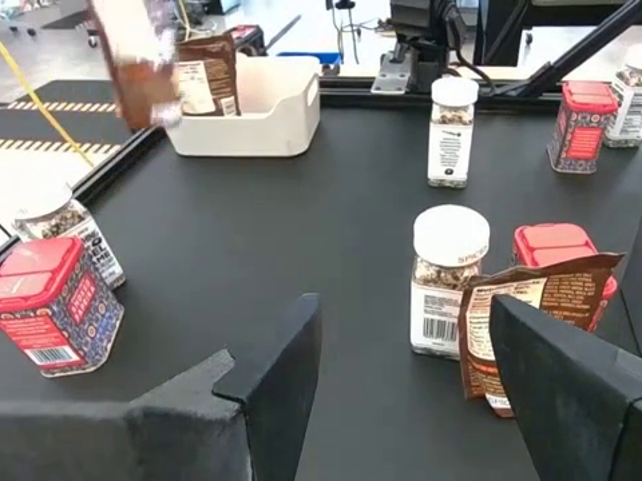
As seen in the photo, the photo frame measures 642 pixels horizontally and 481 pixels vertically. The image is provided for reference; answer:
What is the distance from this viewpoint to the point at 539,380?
7.7 cm

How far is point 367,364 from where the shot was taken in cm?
31.2

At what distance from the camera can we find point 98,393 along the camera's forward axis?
32.3cm

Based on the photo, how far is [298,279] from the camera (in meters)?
0.386

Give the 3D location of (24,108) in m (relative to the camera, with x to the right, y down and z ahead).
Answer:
(-2.035, -0.910, 3.197)

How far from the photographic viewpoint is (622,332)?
0.300 metres

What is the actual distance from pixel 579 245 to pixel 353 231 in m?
0.213

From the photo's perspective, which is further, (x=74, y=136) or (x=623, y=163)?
(x=74, y=136)

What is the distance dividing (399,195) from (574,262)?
27.0 cm

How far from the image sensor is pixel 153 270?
1.373ft

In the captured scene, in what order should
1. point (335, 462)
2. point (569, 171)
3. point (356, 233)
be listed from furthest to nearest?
point (569, 171)
point (356, 233)
point (335, 462)

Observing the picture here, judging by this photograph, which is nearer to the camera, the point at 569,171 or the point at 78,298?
the point at 78,298

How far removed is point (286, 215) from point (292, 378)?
384 millimetres

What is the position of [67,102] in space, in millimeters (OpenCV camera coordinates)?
(-1772, -974, 3228)

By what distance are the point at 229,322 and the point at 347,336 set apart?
0.098m

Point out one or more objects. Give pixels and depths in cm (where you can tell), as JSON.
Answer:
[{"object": "jar", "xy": [448, 273], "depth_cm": 25.1}, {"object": "brown pouch", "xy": [479, 340], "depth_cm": 24.4}, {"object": "lifted pouch", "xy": [135, 66]}, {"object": "pink box", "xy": [563, 254]}]

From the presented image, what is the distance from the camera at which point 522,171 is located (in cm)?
47.5

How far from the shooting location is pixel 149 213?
0.492m
